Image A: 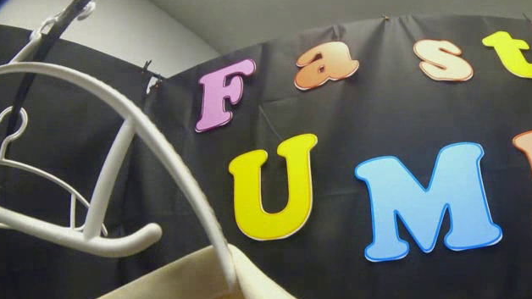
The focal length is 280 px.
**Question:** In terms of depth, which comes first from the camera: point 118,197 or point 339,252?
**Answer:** point 339,252

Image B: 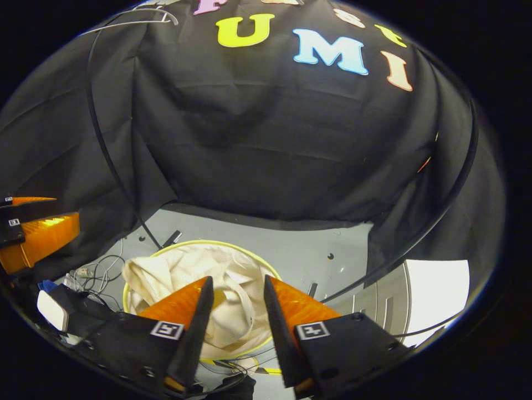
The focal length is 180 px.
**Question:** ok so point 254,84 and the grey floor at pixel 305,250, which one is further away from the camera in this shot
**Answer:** grey floor at pixel 305,250

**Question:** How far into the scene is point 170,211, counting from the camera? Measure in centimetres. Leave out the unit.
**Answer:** 105.8

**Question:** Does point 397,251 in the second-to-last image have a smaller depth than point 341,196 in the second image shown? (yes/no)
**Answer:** Yes.

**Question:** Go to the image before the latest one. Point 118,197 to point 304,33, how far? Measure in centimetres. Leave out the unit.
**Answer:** 104.1

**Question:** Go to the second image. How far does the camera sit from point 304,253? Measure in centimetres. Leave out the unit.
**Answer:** 95.5

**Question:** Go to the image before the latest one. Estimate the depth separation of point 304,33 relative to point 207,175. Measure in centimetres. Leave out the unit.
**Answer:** 16.3

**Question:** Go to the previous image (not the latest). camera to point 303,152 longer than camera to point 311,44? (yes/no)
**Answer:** No.

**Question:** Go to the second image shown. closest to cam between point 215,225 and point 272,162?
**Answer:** point 272,162

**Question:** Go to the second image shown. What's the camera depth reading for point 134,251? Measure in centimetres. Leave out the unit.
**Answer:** 79.3

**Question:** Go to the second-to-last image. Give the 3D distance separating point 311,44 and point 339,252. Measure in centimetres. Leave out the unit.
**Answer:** 86.0

